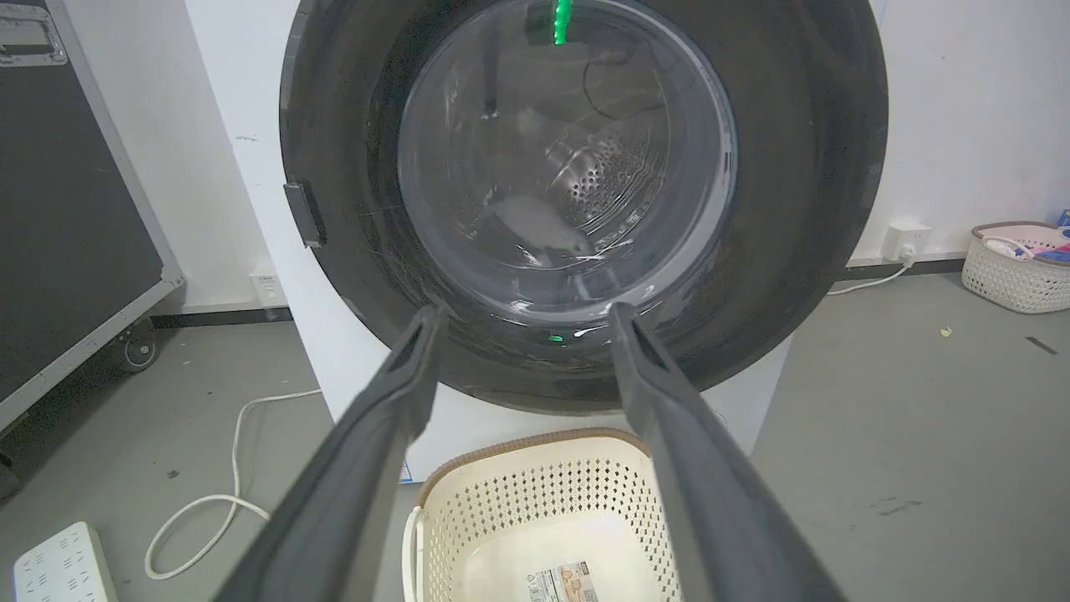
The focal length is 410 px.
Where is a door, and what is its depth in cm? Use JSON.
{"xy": [795, 167], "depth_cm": 34.6}
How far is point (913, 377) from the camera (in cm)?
78.3
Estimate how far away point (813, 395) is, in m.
0.764
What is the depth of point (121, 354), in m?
0.918
